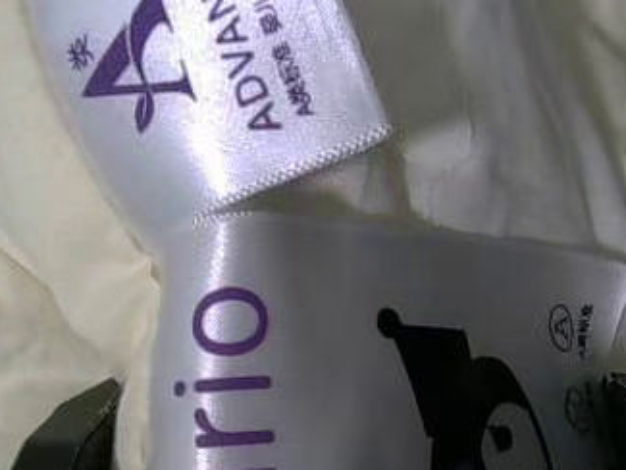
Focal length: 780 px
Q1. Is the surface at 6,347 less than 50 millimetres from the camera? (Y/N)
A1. N

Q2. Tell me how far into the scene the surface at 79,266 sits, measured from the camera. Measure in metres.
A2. 0.095

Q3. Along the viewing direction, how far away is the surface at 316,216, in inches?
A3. 3.1

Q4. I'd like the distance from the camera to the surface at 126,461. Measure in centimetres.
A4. 8.3

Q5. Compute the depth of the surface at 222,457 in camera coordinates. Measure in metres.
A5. 0.072

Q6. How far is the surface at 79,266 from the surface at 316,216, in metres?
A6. 0.033

